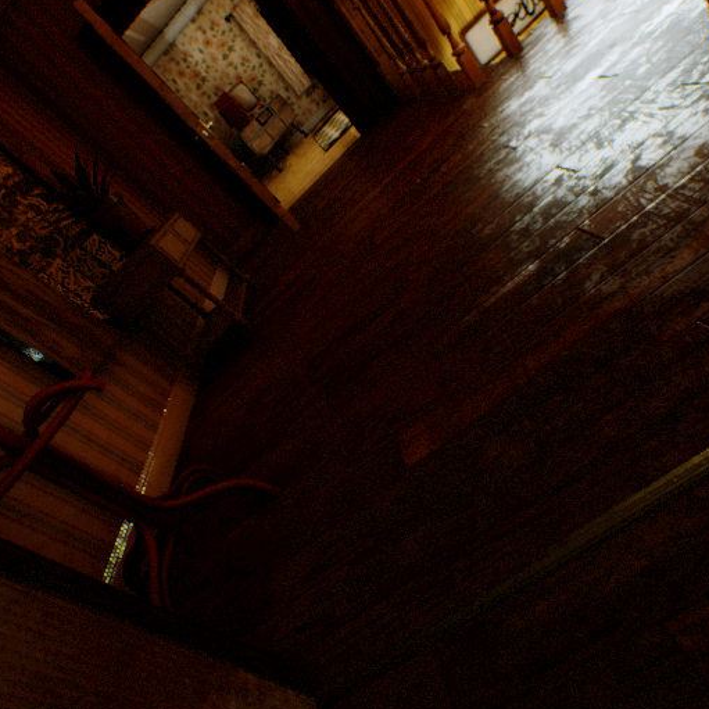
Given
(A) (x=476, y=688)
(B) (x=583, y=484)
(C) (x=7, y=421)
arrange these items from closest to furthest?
(A) (x=476, y=688), (B) (x=583, y=484), (C) (x=7, y=421)

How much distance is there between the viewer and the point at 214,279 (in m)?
4.59

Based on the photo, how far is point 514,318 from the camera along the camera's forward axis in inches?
52.3

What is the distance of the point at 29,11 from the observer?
12.6 ft

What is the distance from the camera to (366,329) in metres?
1.92

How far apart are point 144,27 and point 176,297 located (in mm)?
6815

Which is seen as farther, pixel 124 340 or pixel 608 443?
pixel 124 340

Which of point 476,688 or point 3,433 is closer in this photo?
point 476,688

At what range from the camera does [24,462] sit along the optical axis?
1123 millimetres

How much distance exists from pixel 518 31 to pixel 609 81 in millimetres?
3472

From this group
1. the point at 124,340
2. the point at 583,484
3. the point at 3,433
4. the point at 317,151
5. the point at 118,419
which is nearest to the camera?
the point at 583,484

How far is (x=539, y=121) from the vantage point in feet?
6.75

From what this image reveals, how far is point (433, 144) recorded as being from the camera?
9.61ft

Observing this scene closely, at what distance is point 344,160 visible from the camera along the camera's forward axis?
4723 mm

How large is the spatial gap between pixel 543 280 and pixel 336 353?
93cm

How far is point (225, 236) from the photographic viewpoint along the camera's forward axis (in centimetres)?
510

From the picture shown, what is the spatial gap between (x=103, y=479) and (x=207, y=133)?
314 centimetres

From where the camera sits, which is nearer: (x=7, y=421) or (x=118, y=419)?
(x=7, y=421)

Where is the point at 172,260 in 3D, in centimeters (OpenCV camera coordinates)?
(-108, -56, 258)

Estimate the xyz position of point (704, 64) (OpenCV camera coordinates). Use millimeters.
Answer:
(1164, -969, 1474)

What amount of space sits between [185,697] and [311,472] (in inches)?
31.7

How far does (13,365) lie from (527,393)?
221 centimetres

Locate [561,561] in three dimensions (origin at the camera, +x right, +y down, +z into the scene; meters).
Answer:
(0.38, 0.38, 0.83)
